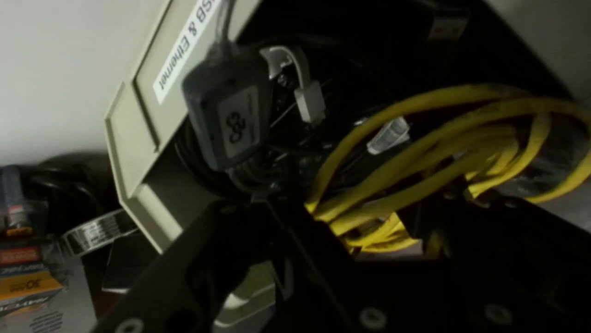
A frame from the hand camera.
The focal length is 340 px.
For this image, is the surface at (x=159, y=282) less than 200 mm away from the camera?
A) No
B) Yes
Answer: B) Yes
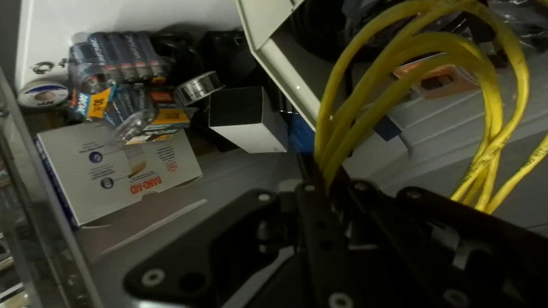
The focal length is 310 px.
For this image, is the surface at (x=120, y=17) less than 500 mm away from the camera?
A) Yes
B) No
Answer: A) Yes
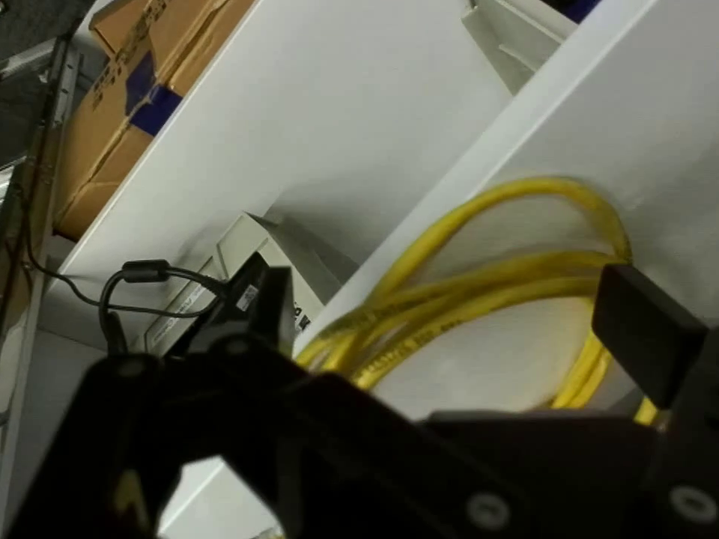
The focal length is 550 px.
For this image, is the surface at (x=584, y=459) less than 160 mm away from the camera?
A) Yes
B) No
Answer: A) Yes
